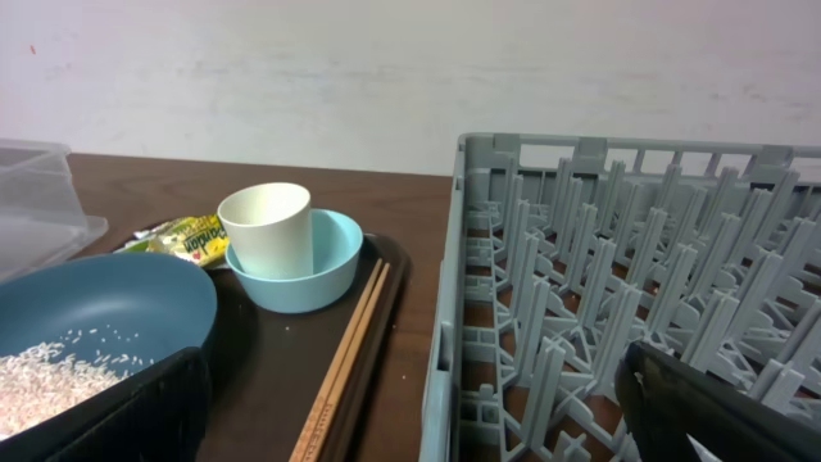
Operator: Which way is the bowl at (303, 294) from the gripper, left or right? Tell me briefly.
Robot: Left, I think.
Operator: Work out how far left or right the snack wrapper at (189, 238) is from the claw. (in mm) Tell me briefly.
Robot: About 207 mm to the left, I think.
Operator: Forward gap along the approach axis between gripper tips and the bowl at (303, 294) in mm? Tell me briefly.
Robot: 214 mm or so.
